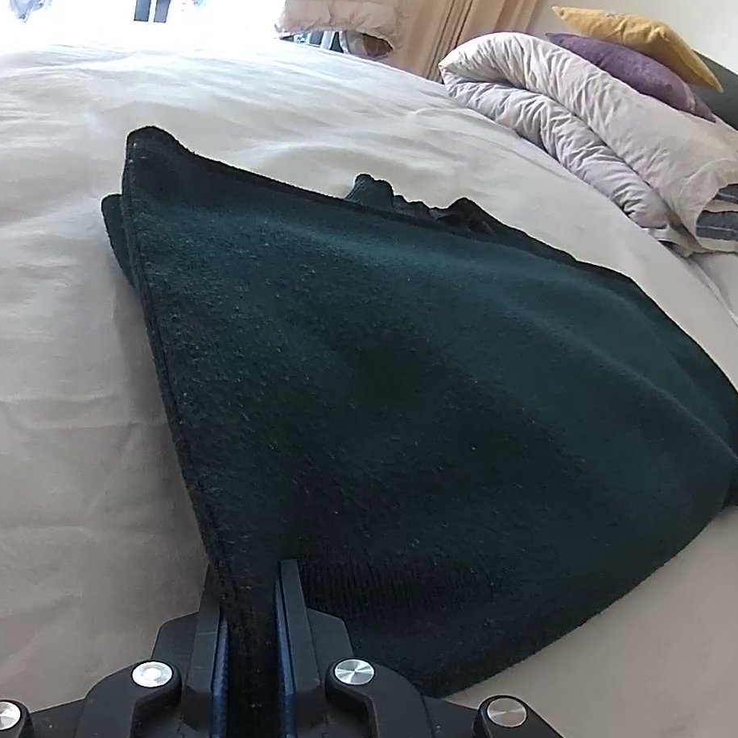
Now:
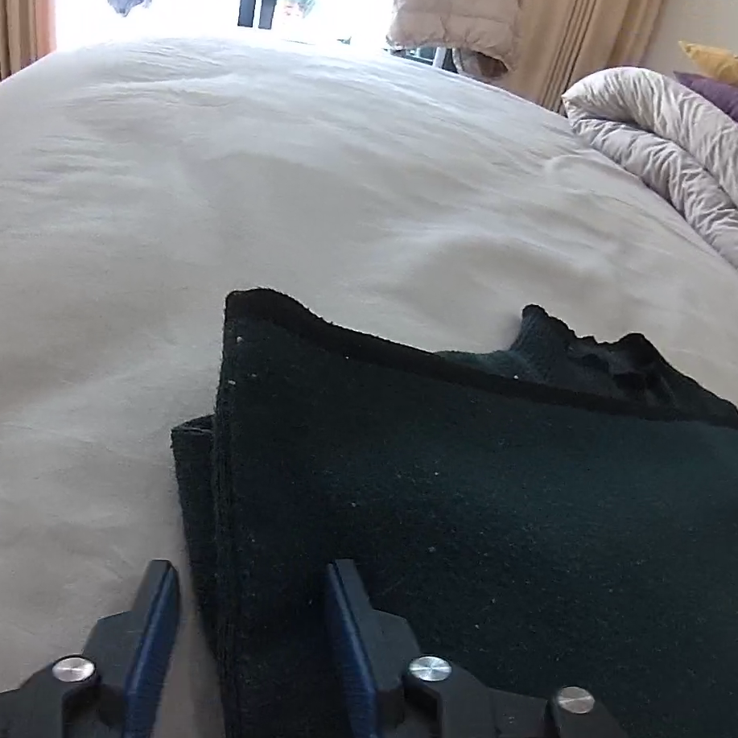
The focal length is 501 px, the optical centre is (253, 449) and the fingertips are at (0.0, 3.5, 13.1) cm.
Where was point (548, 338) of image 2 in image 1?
[374, 191]
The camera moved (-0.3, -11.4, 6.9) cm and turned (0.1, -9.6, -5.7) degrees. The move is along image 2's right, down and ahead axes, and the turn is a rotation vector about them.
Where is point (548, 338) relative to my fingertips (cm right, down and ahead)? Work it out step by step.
Same point in image 1: (374, 191)
Lens distortion: too large to triangulate
Estimated depth ≈ 23.0 cm
Right of the camera ≈ 15.8 cm
Down from the camera ≈ -5.9 cm
Offset = (right, down, depth) - fingertips = (15.8, -5.9, 23.0) - (0.0, 3.5, 13.1) = (15.8, -9.4, 9.9) cm
Is that point where the fingertips would close? no
